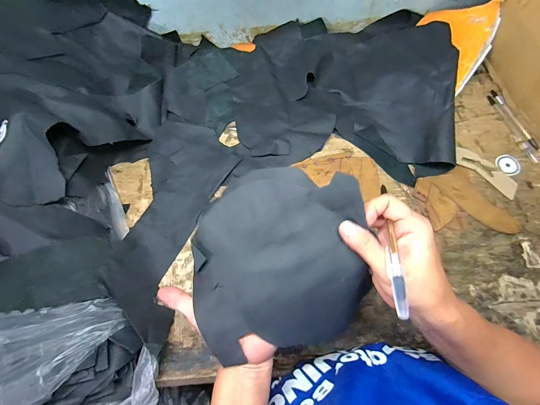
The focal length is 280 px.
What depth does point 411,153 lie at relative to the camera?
19.03 inches

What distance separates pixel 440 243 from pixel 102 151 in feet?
1.863

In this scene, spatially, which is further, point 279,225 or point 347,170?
point 347,170

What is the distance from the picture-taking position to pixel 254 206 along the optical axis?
26.6cm

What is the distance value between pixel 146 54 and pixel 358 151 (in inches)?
16.93

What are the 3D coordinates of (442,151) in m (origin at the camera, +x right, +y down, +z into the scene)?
(0.276, -0.082, 0.452)

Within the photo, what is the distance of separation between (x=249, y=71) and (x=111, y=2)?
0.922ft

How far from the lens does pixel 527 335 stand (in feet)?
1.316

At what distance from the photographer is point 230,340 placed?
0.880 feet

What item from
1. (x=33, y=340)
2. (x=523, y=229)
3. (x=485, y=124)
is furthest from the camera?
(x=485, y=124)

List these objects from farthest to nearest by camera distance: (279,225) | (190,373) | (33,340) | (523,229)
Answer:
1. (523,229)
2. (190,373)
3. (33,340)
4. (279,225)

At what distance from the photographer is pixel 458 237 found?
1.475 ft

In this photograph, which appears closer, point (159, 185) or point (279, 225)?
point (279, 225)

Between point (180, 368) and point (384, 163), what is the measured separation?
46.0cm

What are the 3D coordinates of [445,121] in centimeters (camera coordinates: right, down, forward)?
(28.8, -13.3, 46.1)

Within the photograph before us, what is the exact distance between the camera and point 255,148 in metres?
0.508

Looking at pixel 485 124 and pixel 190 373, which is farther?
pixel 485 124

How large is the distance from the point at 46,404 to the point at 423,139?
25.03 inches

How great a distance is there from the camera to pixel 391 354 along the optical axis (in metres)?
0.331

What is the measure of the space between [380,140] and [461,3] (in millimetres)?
351

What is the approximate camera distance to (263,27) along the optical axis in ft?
1.919

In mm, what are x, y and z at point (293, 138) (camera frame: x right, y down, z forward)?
(42, -115, 505)

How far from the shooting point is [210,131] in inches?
20.92
